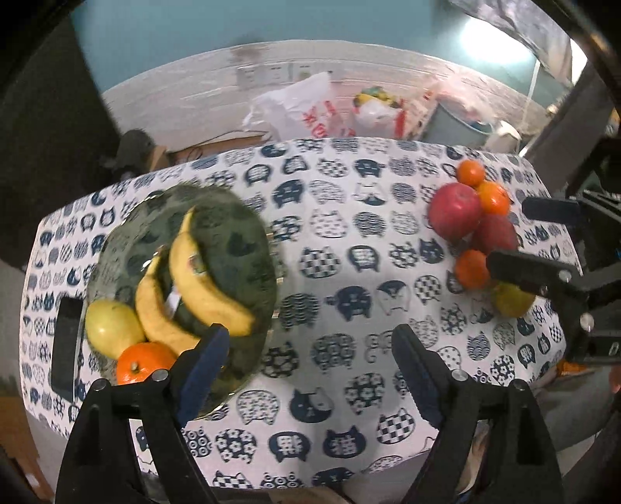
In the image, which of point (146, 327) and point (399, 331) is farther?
point (146, 327)

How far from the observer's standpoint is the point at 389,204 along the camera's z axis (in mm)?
286

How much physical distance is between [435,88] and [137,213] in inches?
36.29

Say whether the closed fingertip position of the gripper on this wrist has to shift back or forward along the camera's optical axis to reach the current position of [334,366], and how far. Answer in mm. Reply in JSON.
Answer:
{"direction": "forward", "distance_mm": 61}

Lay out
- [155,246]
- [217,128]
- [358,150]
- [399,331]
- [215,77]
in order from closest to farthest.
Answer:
1. [399,331]
2. [155,246]
3. [358,150]
4. [215,77]
5. [217,128]

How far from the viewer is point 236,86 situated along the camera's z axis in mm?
594

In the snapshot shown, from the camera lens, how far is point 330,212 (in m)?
0.26

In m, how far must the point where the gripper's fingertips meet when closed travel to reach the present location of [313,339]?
0.08

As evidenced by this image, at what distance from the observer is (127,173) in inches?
21.88

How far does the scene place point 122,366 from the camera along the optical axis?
0.14 meters

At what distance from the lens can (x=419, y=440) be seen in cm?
16.1

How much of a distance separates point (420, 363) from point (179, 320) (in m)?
0.24

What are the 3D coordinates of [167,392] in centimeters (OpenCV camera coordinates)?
(-5.0, 4.6, 6.3)

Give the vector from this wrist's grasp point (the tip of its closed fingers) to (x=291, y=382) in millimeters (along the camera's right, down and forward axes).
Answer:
(-15, 74, 63)

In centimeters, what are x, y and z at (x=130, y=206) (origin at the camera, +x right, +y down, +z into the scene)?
(-26.5, -8.2, 27.3)

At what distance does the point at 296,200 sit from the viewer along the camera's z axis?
0.26m

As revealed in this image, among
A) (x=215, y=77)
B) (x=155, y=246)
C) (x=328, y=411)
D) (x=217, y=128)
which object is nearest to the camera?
(x=328, y=411)

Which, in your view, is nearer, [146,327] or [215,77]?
[146,327]

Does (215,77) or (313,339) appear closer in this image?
(313,339)

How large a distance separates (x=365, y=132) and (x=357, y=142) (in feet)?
1.24

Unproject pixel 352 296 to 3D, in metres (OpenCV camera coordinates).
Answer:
(0.042, 0.034, 0.223)

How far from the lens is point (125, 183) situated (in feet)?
0.90

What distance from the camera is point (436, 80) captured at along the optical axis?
55.4 cm

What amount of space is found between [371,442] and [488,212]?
0.33 metres

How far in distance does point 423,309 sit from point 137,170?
0.82 metres

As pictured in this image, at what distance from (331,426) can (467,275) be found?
21.4 cm

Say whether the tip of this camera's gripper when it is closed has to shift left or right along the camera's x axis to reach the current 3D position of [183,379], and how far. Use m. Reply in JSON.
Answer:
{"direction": "left", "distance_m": 0.045}
